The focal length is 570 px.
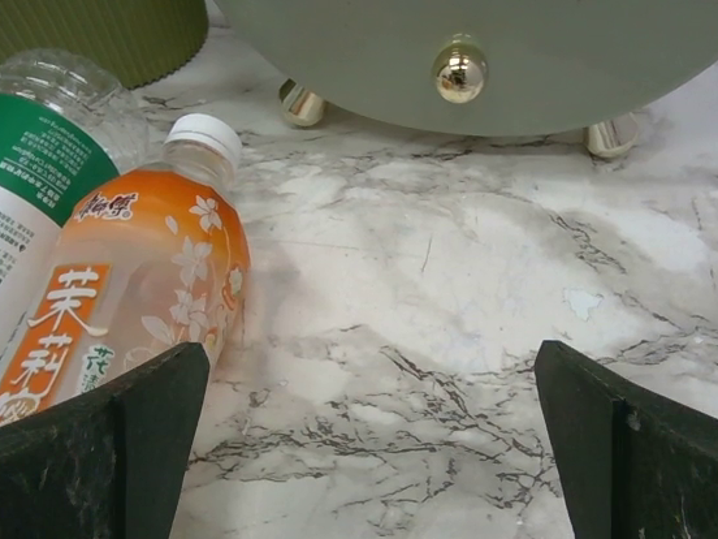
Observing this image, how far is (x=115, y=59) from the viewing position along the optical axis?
29.8 centimetres

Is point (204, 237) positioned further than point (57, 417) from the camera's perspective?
Yes

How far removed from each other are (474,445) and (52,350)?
5.48 inches

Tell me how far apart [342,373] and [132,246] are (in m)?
0.090

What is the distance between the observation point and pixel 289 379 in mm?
218

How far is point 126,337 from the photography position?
0.540 ft

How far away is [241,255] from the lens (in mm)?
207

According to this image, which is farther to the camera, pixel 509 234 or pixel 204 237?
pixel 509 234

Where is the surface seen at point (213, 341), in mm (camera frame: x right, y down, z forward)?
(-48, 24, 189)

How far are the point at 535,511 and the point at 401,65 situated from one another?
0.181 meters

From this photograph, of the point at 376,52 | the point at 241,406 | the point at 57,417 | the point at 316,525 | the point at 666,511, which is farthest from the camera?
the point at 376,52

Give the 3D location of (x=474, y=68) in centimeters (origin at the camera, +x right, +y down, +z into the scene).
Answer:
(4.6, -7.9, 22.2)

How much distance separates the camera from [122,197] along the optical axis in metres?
0.187

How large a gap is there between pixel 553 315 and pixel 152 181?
0.530ft

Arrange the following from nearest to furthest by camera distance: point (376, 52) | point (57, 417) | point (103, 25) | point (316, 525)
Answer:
point (57, 417) → point (316, 525) → point (376, 52) → point (103, 25)

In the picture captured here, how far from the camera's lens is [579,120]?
9.56 inches

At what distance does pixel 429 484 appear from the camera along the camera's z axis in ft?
0.637

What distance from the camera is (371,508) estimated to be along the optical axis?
191mm

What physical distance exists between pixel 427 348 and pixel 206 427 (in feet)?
0.291

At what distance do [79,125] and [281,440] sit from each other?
5.73 inches

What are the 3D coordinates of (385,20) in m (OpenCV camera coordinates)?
(0.011, -0.098, 0.222)

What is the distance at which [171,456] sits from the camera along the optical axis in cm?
12.7

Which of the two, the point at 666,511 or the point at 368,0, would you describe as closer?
the point at 666,511
